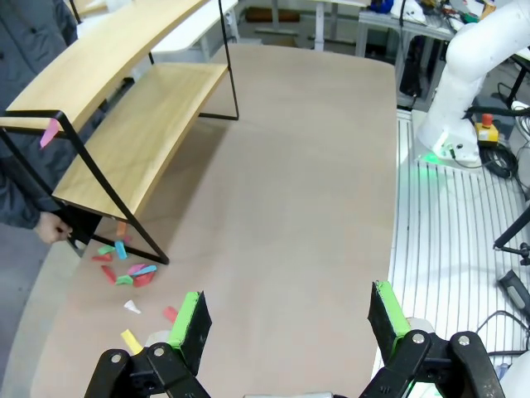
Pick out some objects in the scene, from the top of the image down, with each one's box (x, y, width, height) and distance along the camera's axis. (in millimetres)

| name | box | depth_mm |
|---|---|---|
| pink paper piece | [40, 119, 20, 29] | 250 |
| orange paper piece | [117, 221, 10, 15] | 582 |
| blue paper piece | [114, 240, 14, 20] | 549 |
| red paper piece | [101, 265, 16, 20] | 525 |
| red paper piece | [133, 272, 22, 16] | 513 |
| green paper piece | [115, 275, 18, 10] | 514 |
| red paper piece | [163, 306, 15, 17] | 481 |
| yellow paper piece | [121, 329, 22, 26] | 457 |

